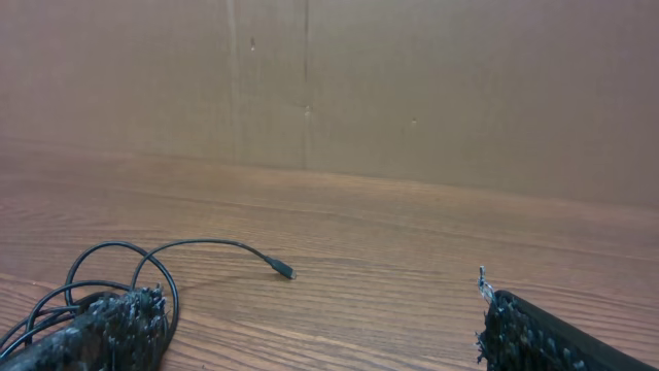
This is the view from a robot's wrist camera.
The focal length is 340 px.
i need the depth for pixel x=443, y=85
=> 0.549 m
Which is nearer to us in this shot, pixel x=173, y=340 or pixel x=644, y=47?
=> pixel x=173, y=340
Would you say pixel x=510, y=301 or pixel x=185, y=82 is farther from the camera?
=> pixel x=185, y=82
